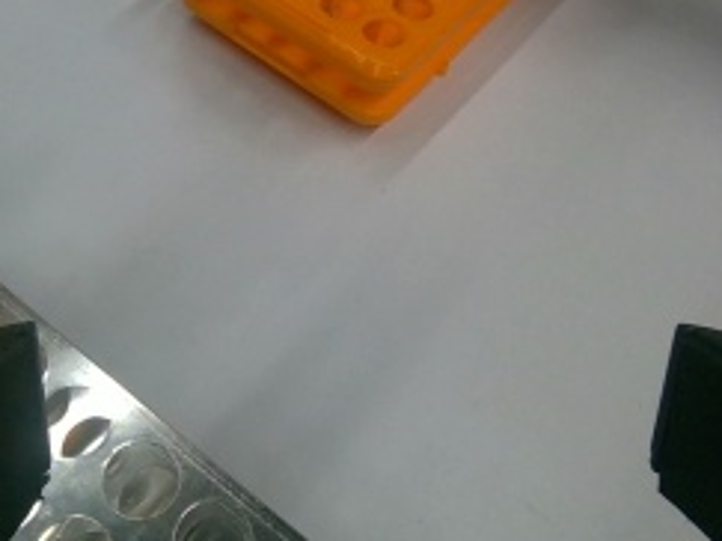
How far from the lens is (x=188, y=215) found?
0.895 ft

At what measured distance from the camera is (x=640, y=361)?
11.03 inches

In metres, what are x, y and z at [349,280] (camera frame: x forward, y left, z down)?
(0.272, 0.006, 0.005)

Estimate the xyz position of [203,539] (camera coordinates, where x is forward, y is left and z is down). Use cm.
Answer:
(14.7, 3.7, 6.4)

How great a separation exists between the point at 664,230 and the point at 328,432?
18.8 centimetres

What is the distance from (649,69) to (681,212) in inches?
3.63

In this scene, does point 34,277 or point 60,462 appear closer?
point 60,462

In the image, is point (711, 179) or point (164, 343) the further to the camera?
point (711, 179)

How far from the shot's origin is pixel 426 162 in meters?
0.31

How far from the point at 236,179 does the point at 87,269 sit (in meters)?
0.08

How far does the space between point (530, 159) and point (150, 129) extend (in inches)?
7.12

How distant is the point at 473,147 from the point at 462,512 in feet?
0.56

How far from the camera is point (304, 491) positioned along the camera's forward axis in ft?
0.74

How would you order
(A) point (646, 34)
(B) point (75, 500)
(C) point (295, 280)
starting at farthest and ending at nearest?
(A) point (646, 34) > (C) point (295, 280) > (B) point (75, 500)

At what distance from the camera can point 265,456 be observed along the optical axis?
0.754ft

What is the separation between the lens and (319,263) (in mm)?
274

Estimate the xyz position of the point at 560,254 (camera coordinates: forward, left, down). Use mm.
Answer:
(299, -88, -7)

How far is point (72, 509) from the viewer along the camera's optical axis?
143 mm

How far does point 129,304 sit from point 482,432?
147mm

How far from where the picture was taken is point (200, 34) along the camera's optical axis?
32.4cm

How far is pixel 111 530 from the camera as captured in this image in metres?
0.14

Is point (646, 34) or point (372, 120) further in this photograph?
point (646, 34)

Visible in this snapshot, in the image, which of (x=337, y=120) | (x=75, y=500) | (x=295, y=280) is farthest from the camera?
(x=337, y=120)
